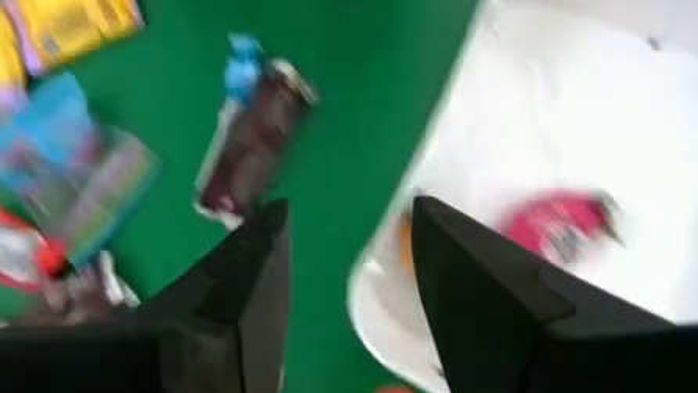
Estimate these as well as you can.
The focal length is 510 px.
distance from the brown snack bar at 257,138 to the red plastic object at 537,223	5.4 in
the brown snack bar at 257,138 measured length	3.4 in
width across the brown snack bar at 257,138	1.2 in
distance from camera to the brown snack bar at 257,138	10.3 in
